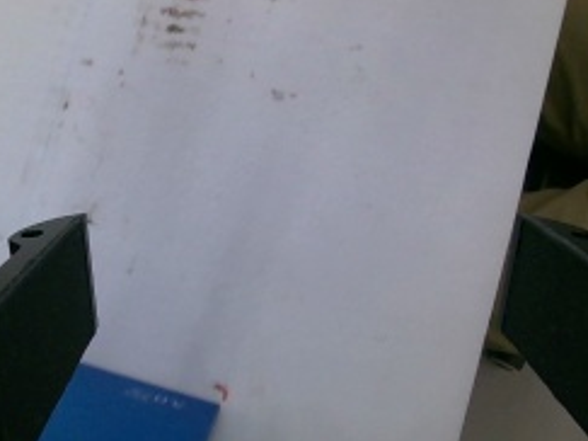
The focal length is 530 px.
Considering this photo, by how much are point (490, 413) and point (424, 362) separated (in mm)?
441

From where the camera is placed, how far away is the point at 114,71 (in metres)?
0.33

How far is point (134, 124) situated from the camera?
12.98 inches

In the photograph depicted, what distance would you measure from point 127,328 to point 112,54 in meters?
0.18

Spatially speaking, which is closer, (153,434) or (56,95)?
(153,434)

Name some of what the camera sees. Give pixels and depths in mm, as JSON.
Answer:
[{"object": "blue box", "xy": [102, 439], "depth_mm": 283}]

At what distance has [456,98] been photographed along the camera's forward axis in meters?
0.34

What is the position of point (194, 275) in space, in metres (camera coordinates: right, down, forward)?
(-0.062, 0.034, 0.320)

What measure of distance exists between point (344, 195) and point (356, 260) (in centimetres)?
4.1

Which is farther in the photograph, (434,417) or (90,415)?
(434,417)

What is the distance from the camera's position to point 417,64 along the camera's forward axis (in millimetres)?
343

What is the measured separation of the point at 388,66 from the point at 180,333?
0.696ft

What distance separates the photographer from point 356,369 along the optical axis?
12.52 inches

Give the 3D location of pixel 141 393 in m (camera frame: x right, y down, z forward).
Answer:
(-0.090, 0.102, 0.300)

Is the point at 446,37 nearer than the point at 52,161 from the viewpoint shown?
No

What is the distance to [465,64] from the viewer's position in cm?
34.4

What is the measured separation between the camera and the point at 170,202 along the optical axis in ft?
1.07

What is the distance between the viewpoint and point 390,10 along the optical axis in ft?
1.14
